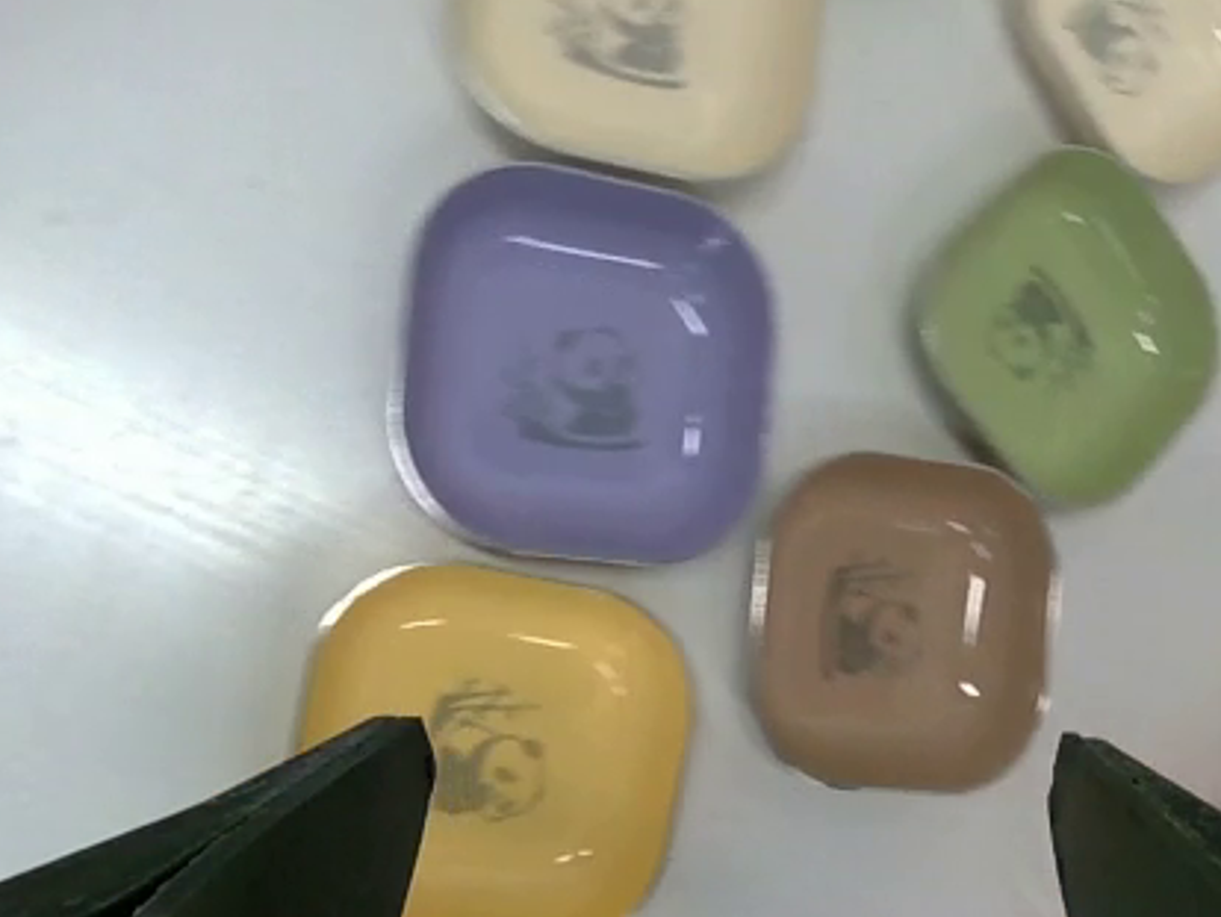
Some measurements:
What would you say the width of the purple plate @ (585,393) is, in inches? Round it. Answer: My estimate is 5 in.
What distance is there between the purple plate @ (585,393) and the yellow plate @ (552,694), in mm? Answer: Around 121 mm.
